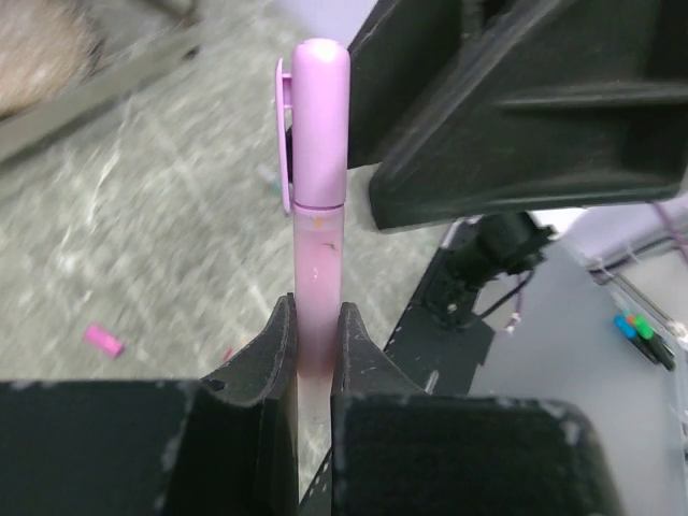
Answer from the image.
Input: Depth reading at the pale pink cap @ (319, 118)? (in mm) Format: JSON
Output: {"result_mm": 101}
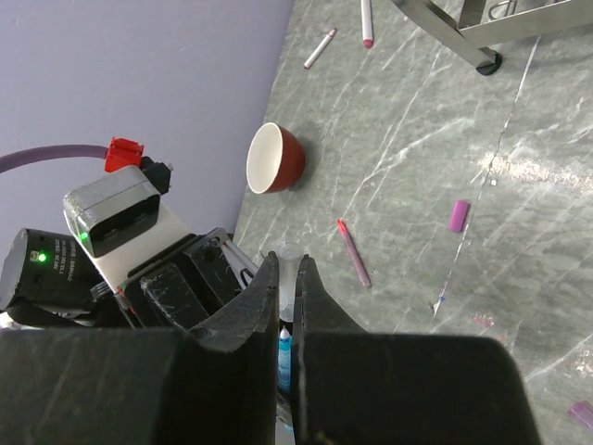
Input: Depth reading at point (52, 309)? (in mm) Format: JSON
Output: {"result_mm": 246}
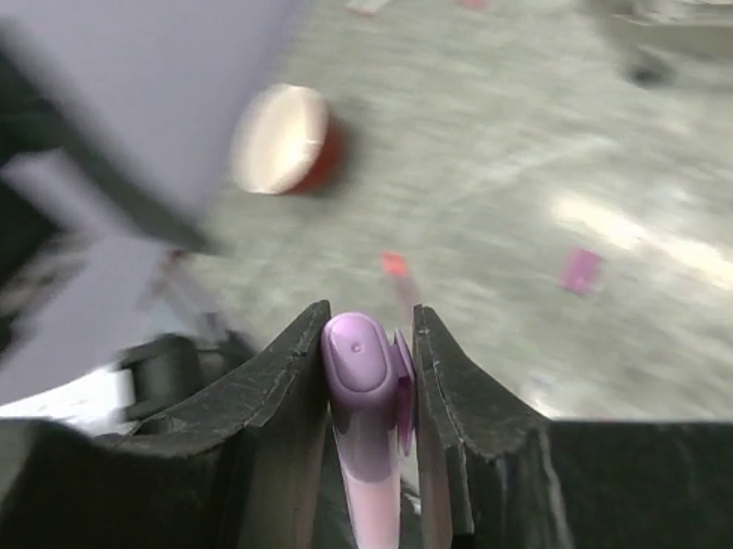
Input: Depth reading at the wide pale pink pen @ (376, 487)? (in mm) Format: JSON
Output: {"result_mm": 146}
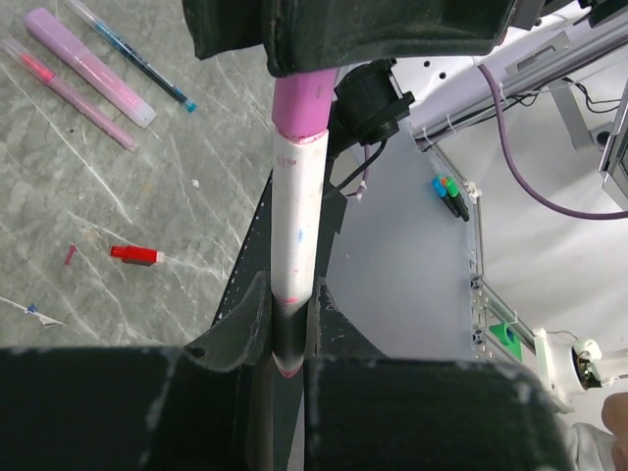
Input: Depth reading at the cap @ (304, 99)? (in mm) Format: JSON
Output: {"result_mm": 74}
